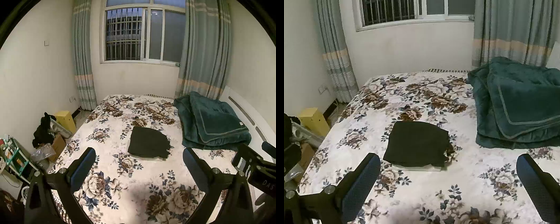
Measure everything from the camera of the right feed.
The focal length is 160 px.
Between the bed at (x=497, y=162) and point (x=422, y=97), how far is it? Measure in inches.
About 34.1 in apart.
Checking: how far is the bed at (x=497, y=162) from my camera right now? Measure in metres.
The depth is 0.909 m.
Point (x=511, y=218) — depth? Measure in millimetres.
It's roughly 630 mm from the lens.
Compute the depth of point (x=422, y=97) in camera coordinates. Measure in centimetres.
I'd say 149.0 cm.
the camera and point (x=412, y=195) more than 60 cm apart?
yes
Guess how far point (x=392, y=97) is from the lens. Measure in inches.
Estimated at 60.2 in.
